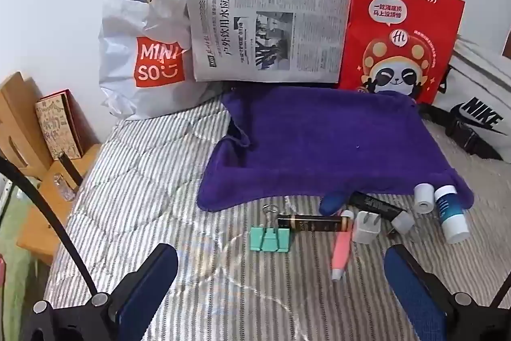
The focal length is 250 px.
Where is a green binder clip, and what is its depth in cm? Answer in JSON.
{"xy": [266, 238], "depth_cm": 25.8}
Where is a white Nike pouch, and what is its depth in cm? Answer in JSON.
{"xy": [486, 92], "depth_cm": 35.4}
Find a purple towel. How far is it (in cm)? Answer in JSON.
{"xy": [290, 139], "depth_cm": 37.5}
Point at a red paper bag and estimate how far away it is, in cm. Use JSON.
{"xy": [403, 23], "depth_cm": 34.1}
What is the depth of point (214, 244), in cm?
26.2
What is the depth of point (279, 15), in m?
0.342
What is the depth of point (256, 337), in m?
0.196
